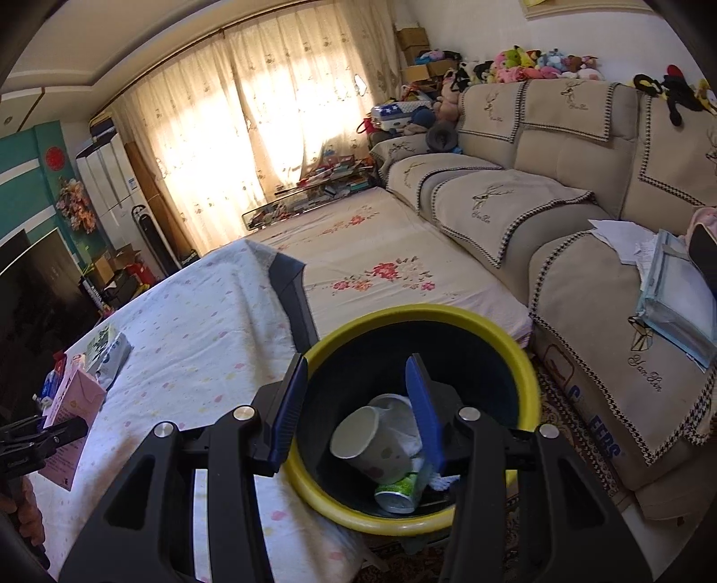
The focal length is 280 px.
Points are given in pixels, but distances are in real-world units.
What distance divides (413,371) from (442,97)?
2426mm

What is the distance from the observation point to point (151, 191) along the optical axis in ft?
6.823

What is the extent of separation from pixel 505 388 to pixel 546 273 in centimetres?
57.6

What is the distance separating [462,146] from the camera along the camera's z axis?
168.8 cm

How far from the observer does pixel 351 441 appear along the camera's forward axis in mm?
275

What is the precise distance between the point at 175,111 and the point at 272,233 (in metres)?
1.726

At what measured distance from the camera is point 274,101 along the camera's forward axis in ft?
6.839

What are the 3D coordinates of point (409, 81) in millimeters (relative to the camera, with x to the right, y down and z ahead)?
(509, -1995, 2000)

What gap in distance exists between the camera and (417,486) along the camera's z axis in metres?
0.273

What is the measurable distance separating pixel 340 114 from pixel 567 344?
2638mm

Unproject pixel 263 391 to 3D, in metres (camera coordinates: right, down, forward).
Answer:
(-0.033, 0.035, 0.090)

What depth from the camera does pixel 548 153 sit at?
968 mm

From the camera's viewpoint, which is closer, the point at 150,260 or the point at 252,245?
the point at 252,245

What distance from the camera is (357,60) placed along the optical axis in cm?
198.1

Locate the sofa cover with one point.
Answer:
[645,381]

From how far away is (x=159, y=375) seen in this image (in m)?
0.252

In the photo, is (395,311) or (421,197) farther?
(421,197)

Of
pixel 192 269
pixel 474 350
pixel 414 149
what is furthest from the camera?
pixel 414 149
